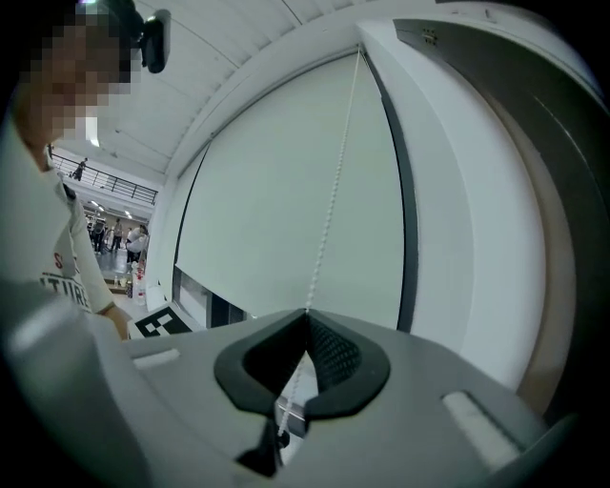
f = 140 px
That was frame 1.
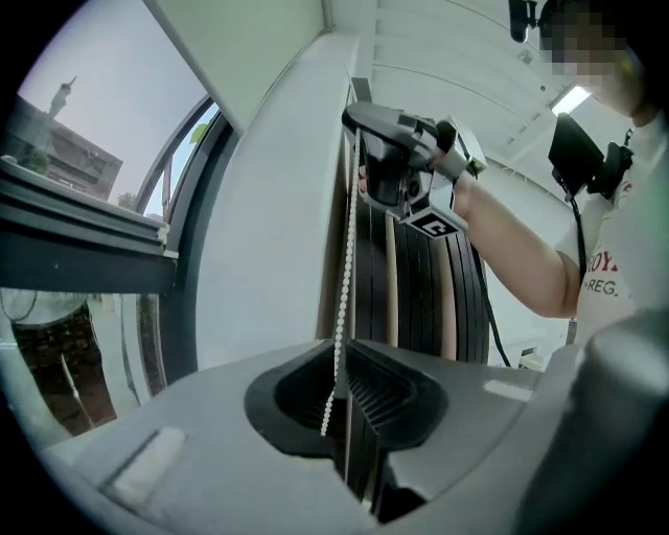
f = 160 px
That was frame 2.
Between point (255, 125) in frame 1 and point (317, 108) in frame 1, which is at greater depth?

Point (255, 125) in frame 1 is further.

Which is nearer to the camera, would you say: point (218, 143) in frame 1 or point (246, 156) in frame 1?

Pretty sure it's point (246, 156) in frame 1.

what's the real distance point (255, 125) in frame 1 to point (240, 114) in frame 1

About 61.7 cm, straight-line.

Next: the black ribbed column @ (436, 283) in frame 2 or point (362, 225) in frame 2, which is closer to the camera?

Point (362, 225) in frame 2 is closer.

